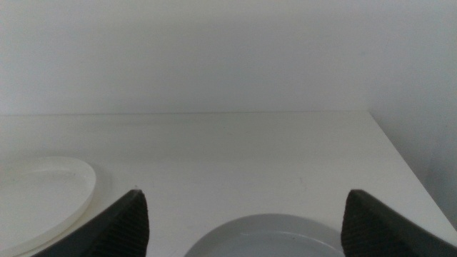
(1) How far should I advance the hand so its fingertips are level with the white bowl near <43, 189>?
Solution: That'd be 27.8 cm.
(2) gripper-frame offset to the grey bowl near <265, 239>?
Solution: It needs 3.3 cm to the right, 15.4 cm down and 18.1 cm forward.
(3) Which way is the white bowl near <43, 189> from the fingertips, left or right, and how far?
Solution: Something like 25.5 cm to the left.
